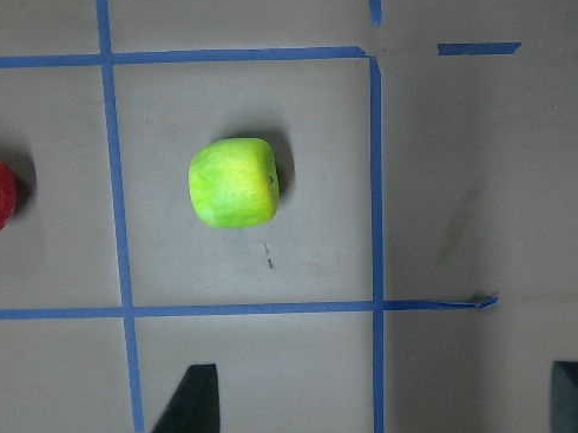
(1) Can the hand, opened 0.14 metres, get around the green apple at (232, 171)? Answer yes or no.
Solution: Yes
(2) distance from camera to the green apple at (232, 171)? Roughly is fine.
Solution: 0.44 metres
